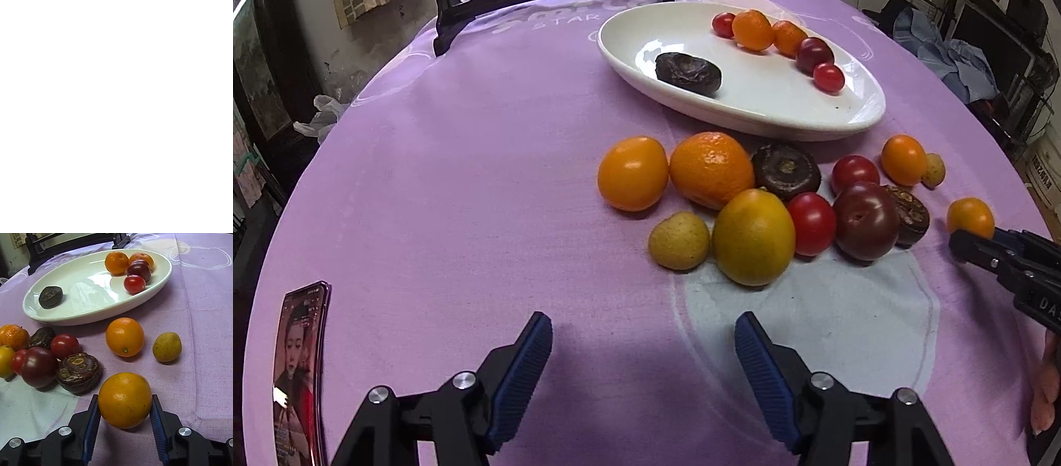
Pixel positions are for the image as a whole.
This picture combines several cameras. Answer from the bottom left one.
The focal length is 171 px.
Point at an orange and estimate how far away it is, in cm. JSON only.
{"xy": [124, 400], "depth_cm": 9.8}
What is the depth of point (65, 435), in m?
0.071
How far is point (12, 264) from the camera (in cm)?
122.7
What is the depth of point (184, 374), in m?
0.144
